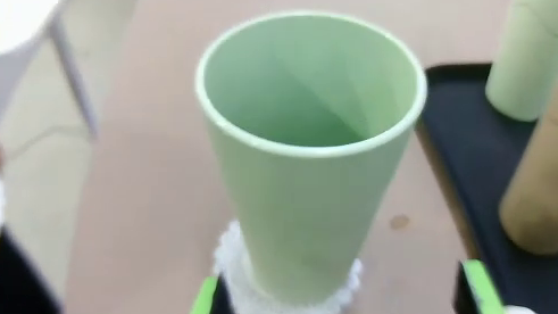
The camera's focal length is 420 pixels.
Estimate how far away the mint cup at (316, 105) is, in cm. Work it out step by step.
Actual span ≈ 11.5 cm
Edges: (287, 12), (361, 247)
Apparent span = √((361 − 287)² + (247 − 12)²) = 246 px
Distance = focal length × actual span ÷ apparent span = 420 × 11.5 ÷ 246 = 19.6 cm
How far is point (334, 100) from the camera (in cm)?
20.8
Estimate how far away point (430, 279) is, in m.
0.263
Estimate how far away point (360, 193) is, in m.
0.149
